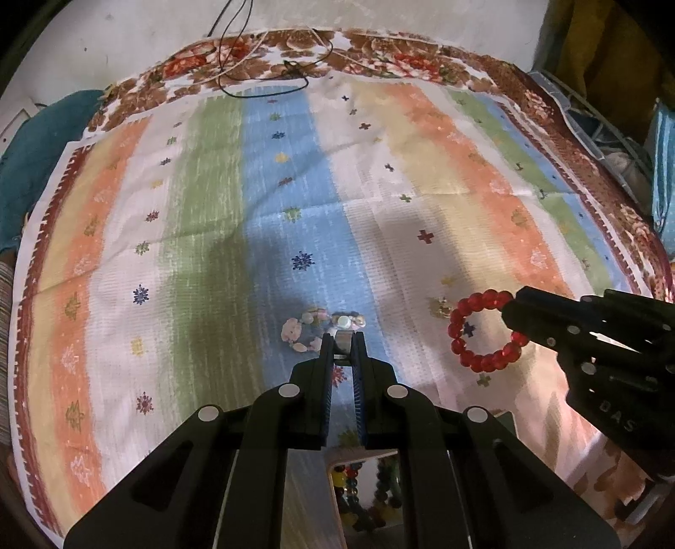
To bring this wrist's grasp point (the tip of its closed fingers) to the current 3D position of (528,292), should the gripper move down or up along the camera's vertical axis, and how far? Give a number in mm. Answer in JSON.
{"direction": "up", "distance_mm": 27}

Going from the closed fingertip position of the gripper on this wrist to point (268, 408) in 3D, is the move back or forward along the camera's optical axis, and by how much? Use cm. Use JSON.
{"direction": "back", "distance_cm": 6.1}

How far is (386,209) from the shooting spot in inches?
11.69

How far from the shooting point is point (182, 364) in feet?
0.642

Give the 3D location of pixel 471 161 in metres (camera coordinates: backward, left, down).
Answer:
(-0.374, -0.221, -0.200)

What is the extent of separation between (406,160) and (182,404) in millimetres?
404

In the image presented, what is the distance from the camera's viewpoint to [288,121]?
369mm

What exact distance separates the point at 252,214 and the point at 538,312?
28.3 centimetres

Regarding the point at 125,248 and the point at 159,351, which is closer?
the point at 159,351

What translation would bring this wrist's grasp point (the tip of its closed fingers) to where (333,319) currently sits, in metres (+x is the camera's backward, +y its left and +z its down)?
(-0.102, 0.007, 0.002)

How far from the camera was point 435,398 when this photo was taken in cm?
21.0

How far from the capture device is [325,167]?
32.0 centimetres

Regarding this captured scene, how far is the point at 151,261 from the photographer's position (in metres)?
0.237

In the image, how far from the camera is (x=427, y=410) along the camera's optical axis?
0.068m

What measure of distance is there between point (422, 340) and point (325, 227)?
154 millimetres

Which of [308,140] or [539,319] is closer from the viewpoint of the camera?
[539,319]

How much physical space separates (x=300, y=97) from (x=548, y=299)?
1.669ft

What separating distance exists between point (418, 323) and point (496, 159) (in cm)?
38.9

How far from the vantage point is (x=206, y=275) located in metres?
0.240

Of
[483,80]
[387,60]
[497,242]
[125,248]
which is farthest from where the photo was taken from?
[483,80]

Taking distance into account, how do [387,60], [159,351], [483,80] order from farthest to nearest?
[483,80], [387,60], [159,351]

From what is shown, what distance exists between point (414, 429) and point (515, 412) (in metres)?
0.231

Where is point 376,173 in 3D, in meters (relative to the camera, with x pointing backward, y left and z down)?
(-0.322, -0.046, -0.139)

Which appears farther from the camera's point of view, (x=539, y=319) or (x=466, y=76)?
(x=466, y=76)

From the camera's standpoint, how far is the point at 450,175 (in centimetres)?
34.4

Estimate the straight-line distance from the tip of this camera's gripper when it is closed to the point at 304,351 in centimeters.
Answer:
9.8

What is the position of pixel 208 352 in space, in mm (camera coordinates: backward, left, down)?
(-206, 121, 67)
